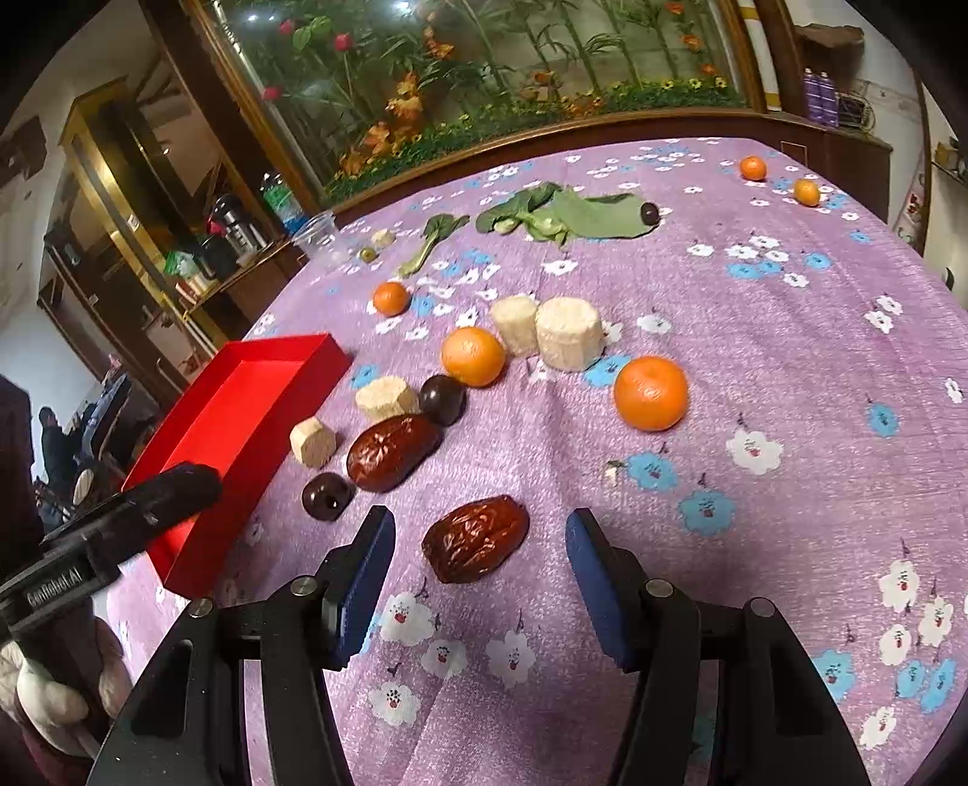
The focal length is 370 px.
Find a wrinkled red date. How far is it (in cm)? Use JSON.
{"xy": [469, 544], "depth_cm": 13.6}
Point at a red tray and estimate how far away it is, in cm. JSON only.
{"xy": [233, 421], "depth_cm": 31.6}
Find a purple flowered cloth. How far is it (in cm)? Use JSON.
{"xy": [754, 492], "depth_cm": 11.9}
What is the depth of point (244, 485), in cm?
22.0
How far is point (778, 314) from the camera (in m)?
0.164
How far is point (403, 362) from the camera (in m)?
0.264
